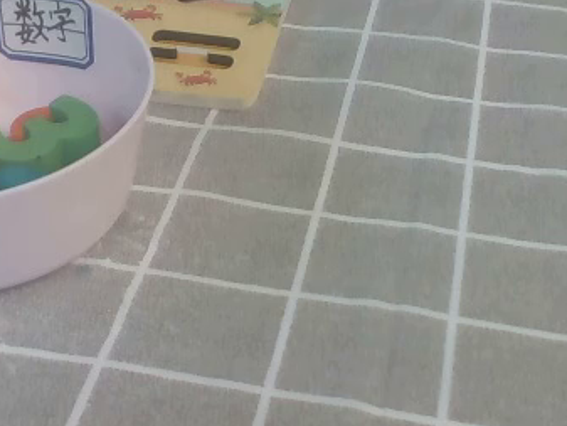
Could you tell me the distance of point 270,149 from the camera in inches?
13.91

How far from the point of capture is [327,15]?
1.382 feet

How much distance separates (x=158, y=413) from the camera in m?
0.267

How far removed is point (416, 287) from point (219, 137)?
97mm

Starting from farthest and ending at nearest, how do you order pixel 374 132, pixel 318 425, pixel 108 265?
pixel 374 132, pixel 108 265, pixel 318 425

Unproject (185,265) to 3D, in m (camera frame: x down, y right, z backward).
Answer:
(0.016, -0.030, -0.310)

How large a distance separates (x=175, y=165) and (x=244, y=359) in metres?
0.090

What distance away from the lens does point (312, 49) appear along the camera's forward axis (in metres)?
0.402

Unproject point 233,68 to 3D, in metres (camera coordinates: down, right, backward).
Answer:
(-0.055, -0.019, -0.384)

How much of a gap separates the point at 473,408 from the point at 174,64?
182mm

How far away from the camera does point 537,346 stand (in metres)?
0.286

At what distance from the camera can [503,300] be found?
0.982 feet

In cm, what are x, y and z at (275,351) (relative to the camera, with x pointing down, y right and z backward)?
(3.9, -0.2, -28.3)

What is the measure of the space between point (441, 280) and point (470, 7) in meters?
0.166

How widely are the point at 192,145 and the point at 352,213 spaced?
0.065 metres

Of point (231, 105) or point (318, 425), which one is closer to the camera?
point (318, 425)

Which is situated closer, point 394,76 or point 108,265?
point 108,265

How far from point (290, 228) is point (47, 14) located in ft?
0.361

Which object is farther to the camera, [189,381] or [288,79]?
[288,79]

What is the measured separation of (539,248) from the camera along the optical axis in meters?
0.317

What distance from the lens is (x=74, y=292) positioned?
0.300 m

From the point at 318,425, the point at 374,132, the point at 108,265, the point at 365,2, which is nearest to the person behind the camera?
the point at 318,425

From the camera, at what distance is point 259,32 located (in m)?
0.401
